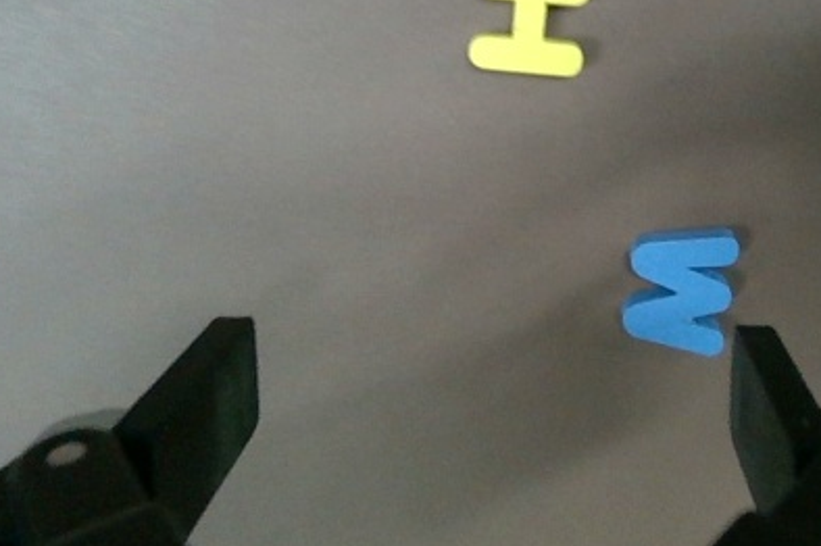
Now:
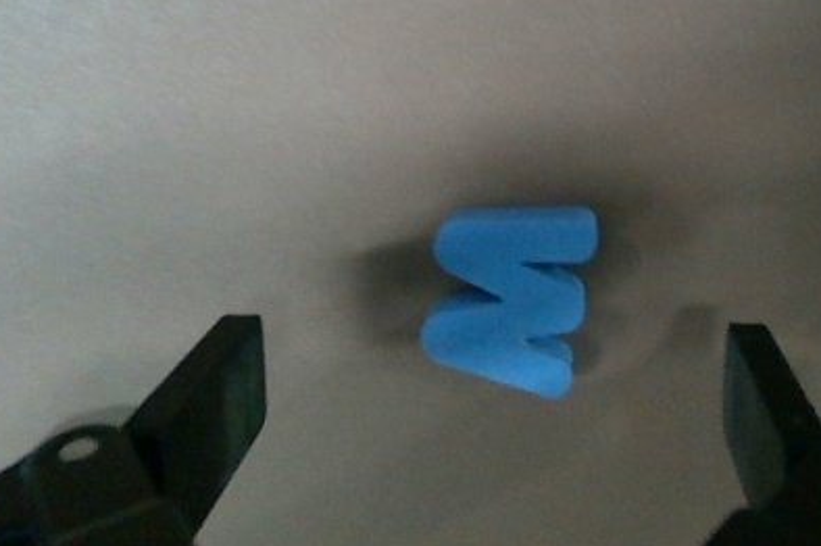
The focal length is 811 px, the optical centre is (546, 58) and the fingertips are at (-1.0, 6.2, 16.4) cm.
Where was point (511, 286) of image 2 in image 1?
[681, 284]
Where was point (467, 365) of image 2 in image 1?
[654, 338]
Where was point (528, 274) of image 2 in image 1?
[692, 275]
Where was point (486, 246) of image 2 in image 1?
[665, 259]
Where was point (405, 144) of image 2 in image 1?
[609, 193]
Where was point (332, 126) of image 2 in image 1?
[562, 184]
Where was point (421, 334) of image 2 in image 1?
[623, 318]
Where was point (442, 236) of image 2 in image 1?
[636, 253]
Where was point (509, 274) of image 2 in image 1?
[680, 276]
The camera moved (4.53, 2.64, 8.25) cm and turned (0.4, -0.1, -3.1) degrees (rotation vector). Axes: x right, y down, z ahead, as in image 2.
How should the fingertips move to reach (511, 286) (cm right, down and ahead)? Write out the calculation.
Same point in image 1: (681, 284)
Lens distortion: small
Without the rotation = (681, 284) rotated by (-0.4, 0.1, 3.1) degrees = (670, 297)
Disparity in x = 670 - 511 = 159 px
Pixels from centre = 670 - 546 = 124 px
Depth = (focal length * move right - pixels from centre * move ahead) / disparity = (811 * 4.53 - 124 * 8.25) / 159 = (3673.83 - 1023) / 159 = 2650.83 / 159 = 16.7 cm
Right of the camera = (x - centre x) * depth / focal length = (511 - 546) * 16.7 / 811 = -0.7 cm
Down from the camera = (y - centre y) * depth / focal length = (286 - 58) * 16.7 / 811 = 4.7 cm
From the fingertips = (right, down, depth) - fingertips = (-0.7, 4.7, 16.7) - (-1.0, 6.2, 16.4) = (0.3, -1.5, 0.3) cm
If I closed now, would that point be between the fingertips? maybe
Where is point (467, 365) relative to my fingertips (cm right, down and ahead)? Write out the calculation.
Same point in image 1: (654, 338)
Lens distortion: small
Without the rotation = (654, 338) rotated by (-0.4, 0.1, 3.1) degrees = (640, 350)
Disparity in x = 640 - 467 = 173 px
Pixels from centre = 640 - 546 = 94 px
Depth = (focal length * move right - pixels from centre * move ahead) / disparity = (811 * 4.53 - 94 * 8.25) / 173 = (3673.83 - 775.5) / 173 = 2898.33 / 173 = 16.8 cm
Right of the camera = (x - centre x) * depth / focal length = (467 - 546) * 16.8 / 811 = -1.6 cm
Down from the camera = (y - centre y) * depth / focal length = (365 - 58) * 16.8 / 811 = 6.4 cm
From the fingertips = (right, down, depth) - fingertips = (-1.6, 6.4, 16.8) - (-1.0, 6.2, 16.4) = (-0.6, 0.2, 0.4) cm
If I closed now, would that point be between the fingertips? yes
